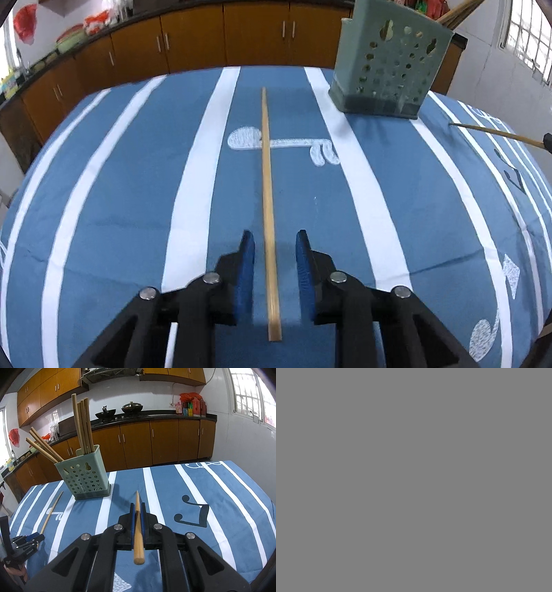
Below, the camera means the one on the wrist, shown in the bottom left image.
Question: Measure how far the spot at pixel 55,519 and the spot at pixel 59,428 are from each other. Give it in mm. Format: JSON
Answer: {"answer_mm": 2007}

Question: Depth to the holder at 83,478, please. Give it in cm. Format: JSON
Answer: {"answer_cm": 26.3}

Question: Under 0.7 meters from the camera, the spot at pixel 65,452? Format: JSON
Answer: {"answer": false}

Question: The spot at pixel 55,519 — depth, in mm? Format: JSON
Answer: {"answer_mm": 238}

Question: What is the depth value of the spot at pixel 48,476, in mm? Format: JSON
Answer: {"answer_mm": 1384}

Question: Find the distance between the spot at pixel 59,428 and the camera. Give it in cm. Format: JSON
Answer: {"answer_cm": 140.5}

